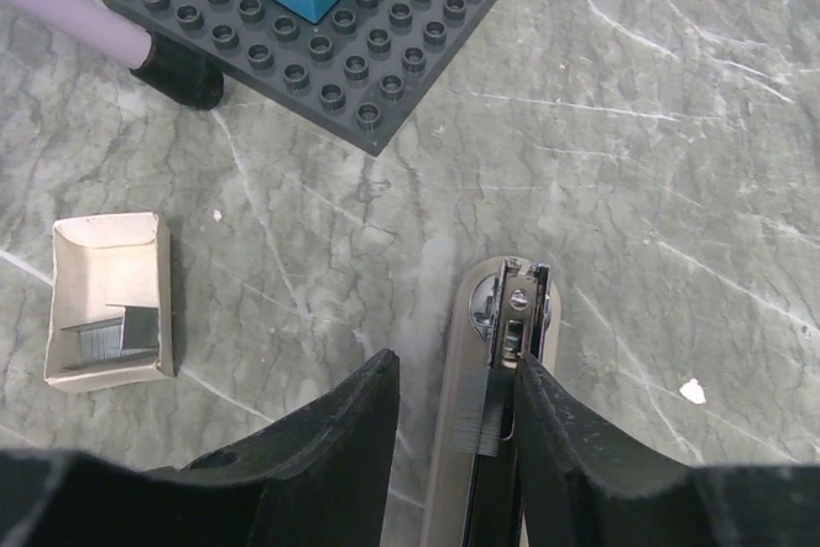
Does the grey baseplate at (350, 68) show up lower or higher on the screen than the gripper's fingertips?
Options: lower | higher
higher
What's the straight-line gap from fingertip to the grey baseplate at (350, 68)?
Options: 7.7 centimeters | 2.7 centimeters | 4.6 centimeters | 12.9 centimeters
12.9 centimeters
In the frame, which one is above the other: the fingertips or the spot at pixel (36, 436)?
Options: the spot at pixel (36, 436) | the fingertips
the fingertips
